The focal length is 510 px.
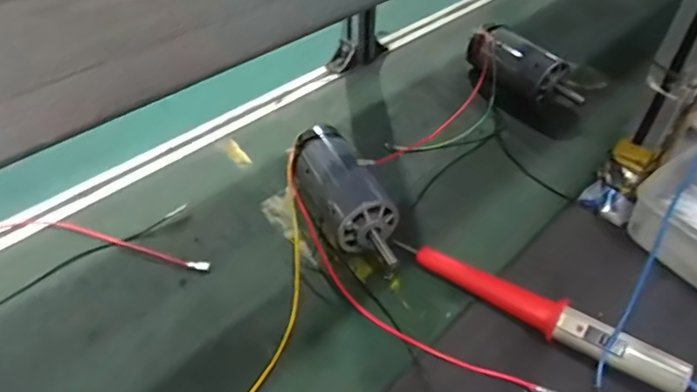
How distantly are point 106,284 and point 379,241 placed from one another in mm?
280

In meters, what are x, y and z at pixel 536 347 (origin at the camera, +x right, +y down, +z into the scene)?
(0.171, 0.138, 0.464)

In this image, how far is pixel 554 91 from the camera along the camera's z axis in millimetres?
725

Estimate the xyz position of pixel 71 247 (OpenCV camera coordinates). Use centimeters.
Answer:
(-29.7, 5.5, 54.8)

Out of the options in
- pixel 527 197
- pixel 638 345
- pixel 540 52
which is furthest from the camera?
pixel 540 52

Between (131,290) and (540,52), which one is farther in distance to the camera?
(540,52)

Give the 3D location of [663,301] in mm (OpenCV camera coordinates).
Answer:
(311, 104, 505)

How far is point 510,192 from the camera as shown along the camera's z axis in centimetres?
63.0

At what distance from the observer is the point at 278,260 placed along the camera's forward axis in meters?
0.541

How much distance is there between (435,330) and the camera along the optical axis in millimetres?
476

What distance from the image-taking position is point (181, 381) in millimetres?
448

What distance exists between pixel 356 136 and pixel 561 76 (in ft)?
1.000

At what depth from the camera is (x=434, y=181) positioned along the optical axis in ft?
2.126

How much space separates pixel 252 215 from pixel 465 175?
0.268 meters

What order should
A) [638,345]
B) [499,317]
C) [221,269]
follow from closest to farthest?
[638,345]
[499,317]
[221,269]

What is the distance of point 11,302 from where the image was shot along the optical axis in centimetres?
50.4

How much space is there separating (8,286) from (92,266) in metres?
0.081

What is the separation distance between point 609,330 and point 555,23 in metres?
0.755

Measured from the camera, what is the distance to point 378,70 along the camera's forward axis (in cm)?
83.7

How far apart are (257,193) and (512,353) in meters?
0.335

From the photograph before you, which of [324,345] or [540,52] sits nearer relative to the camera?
[324,345]

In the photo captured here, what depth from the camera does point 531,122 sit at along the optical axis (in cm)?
73.3

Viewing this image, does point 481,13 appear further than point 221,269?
Yes
